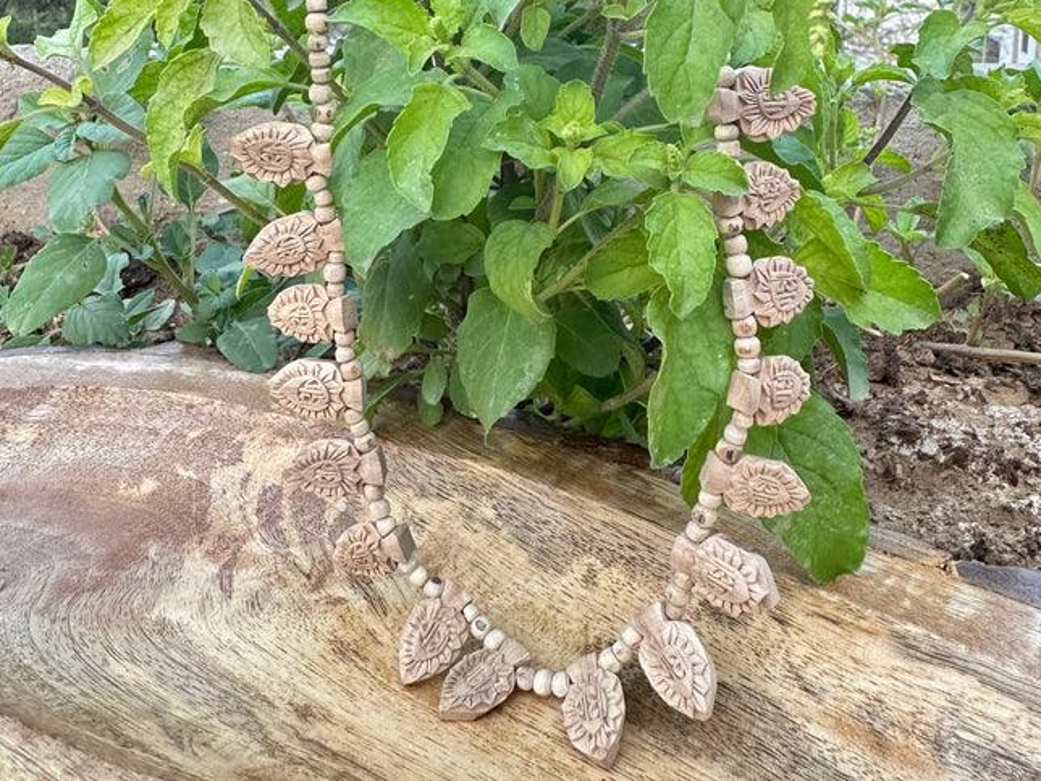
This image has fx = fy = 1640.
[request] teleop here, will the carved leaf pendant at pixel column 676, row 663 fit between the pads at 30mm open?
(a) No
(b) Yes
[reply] b
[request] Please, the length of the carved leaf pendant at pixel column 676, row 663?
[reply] 29mm
